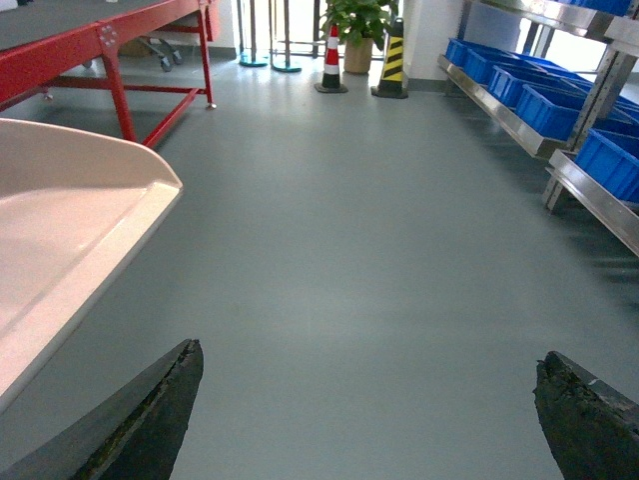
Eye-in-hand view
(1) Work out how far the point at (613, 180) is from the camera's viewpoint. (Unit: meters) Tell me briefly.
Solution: Approximately 1.57 metres.
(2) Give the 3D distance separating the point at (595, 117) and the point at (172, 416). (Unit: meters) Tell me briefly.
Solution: approx 2.27 metres
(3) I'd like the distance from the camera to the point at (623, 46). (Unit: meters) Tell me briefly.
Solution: 1.54 metres from the camera.
